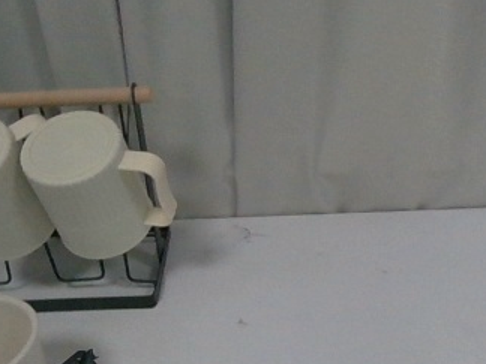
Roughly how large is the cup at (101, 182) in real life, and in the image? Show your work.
True span ≈ 11.5 cm
Edge pixels: (63, 114), (136, 243)
Span in pixels = √((136 − 63)² + (243 − 114)²) = 148 px
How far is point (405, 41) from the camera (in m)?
0.530
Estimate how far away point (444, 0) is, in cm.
51.0
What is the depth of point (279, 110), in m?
0.556
